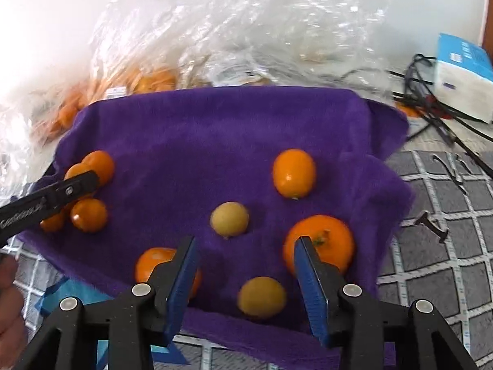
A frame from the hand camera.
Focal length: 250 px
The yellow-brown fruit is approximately 3 centimetres in width.
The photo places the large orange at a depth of 13 centimetres.
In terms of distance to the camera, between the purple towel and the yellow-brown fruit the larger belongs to the purple towel.
